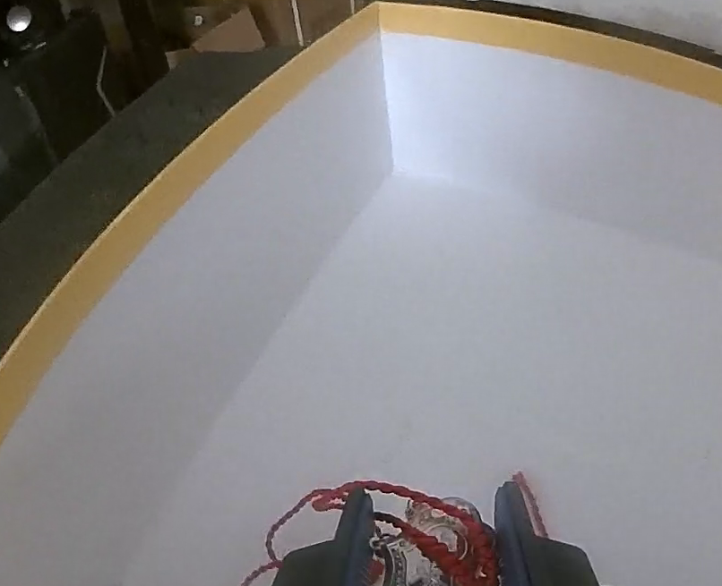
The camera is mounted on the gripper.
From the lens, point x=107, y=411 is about 0.158 metres away.
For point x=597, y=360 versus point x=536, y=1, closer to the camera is point x=597, y=360.
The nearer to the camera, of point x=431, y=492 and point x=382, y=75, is point x=431, y=492.
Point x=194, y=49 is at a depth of 0.948 metres.
